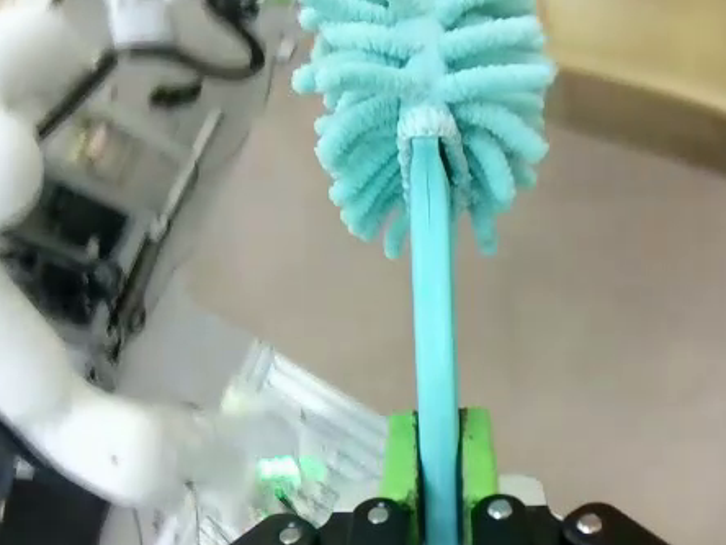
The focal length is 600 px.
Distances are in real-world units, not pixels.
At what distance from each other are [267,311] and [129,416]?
0.29 metres

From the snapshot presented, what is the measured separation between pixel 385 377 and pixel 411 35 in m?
0.62

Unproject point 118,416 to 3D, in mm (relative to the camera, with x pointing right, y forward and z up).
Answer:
(-276, 621, -161)

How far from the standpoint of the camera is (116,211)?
100.86 inches

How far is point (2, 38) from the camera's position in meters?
0.55

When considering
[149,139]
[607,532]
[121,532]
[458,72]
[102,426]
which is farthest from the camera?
[149,139]

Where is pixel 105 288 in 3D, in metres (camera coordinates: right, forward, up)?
(-1.130, 2.456, -0.070)

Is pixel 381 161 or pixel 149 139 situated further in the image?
pixel 149 139

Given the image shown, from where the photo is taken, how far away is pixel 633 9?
48.9 cm

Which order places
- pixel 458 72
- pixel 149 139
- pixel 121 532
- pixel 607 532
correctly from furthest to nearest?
1. pixel 149 139
2. pixel 121 532
3. pixel 458 72
4. pixel 607 532

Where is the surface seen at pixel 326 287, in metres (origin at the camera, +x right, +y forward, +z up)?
(-0.051, 0.819, -0.020)

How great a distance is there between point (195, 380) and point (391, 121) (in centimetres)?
213.1

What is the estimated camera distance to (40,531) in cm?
188.6

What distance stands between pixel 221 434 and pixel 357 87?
2.312 feet

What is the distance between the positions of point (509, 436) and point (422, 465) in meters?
0.53

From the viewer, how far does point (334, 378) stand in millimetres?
771

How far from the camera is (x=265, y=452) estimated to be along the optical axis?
820 mm

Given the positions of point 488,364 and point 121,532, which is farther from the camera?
point 121,532

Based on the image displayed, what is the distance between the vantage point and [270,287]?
88.1 cm

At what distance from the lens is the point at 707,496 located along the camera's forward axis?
48.4 centimetres

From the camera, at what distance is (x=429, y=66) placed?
13.4 centimetres

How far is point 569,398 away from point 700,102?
32.7 cm

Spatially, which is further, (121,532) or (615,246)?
(121,532)
